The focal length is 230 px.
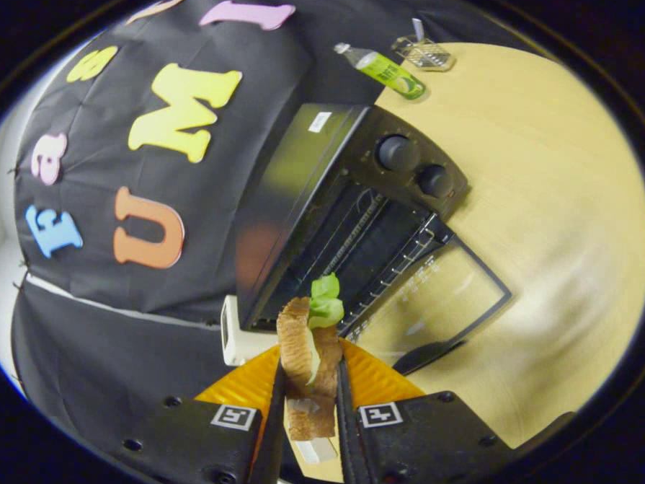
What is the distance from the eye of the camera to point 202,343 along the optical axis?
798mm

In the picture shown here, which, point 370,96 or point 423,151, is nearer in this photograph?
point 423,151

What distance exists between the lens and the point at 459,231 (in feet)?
0.913

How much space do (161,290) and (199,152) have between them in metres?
0.607

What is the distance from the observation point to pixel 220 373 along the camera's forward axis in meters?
0.727

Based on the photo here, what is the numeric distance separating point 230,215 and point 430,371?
0.701 m

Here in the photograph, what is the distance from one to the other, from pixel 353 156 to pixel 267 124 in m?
0.531

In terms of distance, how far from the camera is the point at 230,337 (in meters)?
0.475

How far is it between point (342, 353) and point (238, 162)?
0.664 metres

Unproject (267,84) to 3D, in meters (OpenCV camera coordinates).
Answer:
(-0.152, -0.532, 0.508)

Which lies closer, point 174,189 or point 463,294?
point 463,294

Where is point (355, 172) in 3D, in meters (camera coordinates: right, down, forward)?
(0.030, -0.073, 0.201)

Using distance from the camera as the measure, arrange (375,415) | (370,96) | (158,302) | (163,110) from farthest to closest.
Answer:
1. (158,302)
2. (370,96)
3. (163,110)
4. (375,415)

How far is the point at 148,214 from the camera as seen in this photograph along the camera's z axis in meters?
0.604

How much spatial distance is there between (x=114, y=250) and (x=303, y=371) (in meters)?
0.917

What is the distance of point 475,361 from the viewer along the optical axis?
0.198 metres

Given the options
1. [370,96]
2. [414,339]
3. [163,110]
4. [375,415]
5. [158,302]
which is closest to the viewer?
[375,415]

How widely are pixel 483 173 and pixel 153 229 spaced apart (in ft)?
2.892

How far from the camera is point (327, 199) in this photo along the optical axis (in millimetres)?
213

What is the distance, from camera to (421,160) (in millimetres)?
211

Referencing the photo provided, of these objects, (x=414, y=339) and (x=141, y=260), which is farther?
(x=141, y=260)

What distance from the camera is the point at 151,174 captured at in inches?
21.77

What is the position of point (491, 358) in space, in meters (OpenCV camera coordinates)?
(0.204, 0.152, 0.181)
